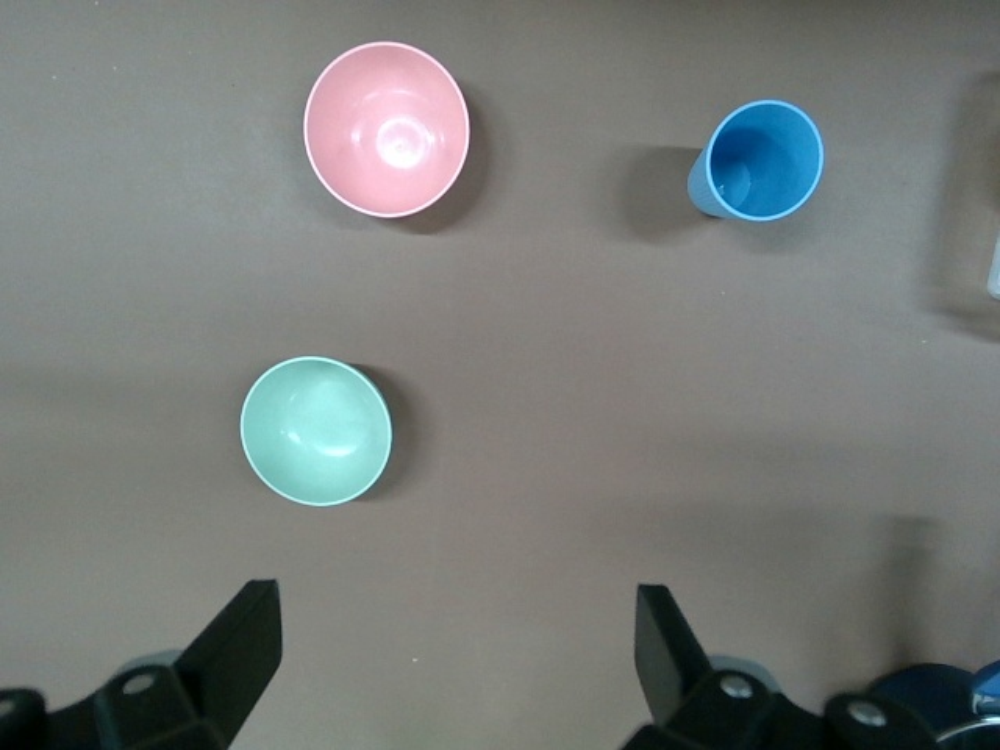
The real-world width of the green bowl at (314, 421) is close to 135 millimetres.
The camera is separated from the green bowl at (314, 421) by 584 millimetres.
